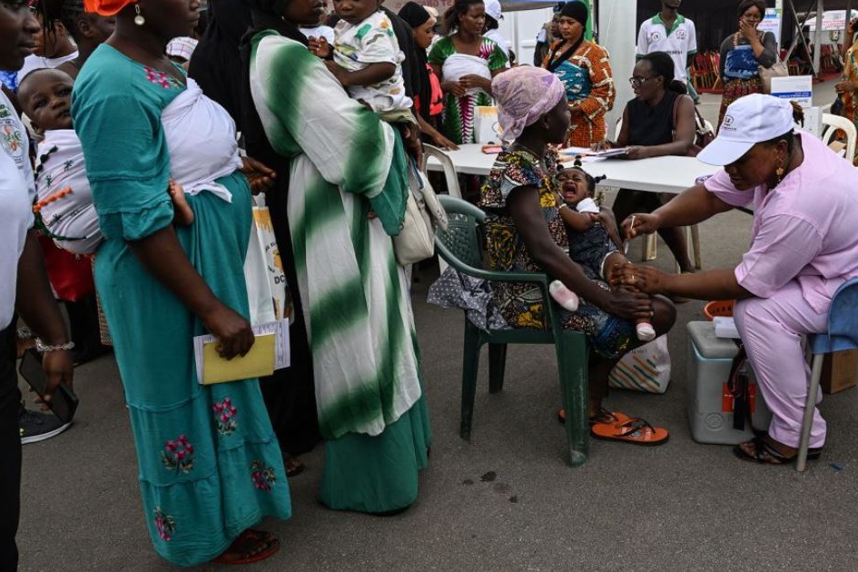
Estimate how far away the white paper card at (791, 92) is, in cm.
575.0
